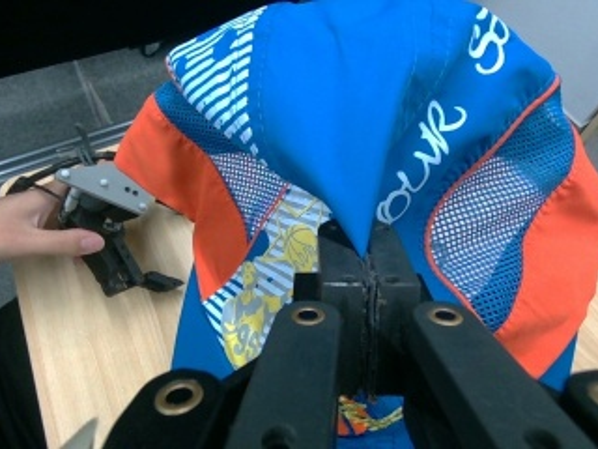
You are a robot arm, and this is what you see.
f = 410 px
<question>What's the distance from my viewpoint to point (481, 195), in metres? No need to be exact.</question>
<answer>0.13 m</answer>
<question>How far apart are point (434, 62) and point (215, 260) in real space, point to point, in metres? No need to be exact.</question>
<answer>0.10 m</answer>
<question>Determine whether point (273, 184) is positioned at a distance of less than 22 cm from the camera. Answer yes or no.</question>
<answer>yes</answer>
